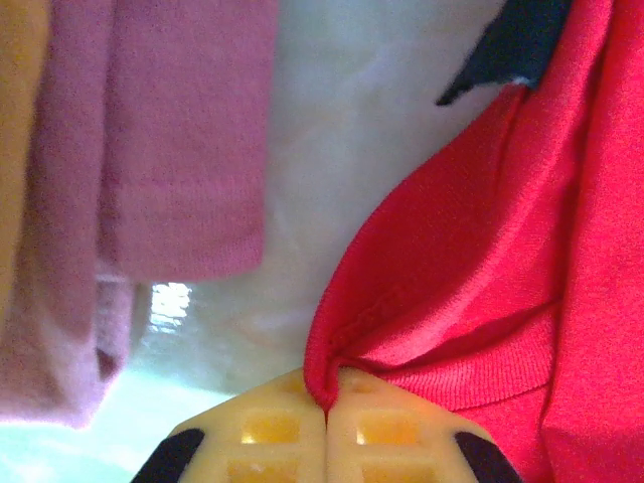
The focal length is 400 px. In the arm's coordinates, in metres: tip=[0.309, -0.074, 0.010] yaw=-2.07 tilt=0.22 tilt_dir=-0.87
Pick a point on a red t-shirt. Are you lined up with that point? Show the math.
Red t-shirt: at (473, 253)
Going straight down, the gripper lands at: (326, 364)
Offset right in the picture ≈ 0.027 m
Offset up in the picture ≈ 0.033 m
Picture right, in the arm's axes = (cos(yaw), sin(yaw)) = (cos(-2.07), sin(-2.07)) = (-0.479, -0.878)
Picture up, in the arm's axes = (-sin(yaw), cos(yaw)) = (0.878, -0.479)
Move = offset right × picture right + offset up × picture up = 0.027 × (-0.479, -0.878) + 0.033 × (0.878, -0.479) = (0.016, -0.040) m
Target = tip + move = (0.309, -0.074) + (0.016, -0.040) = (0.325, -0.114) m
Length of the move = √(0.016² + (-0.040)²) = 0.043 m
Lined up (within 0.02 m)? 0.043 ≥ 0.02, so no
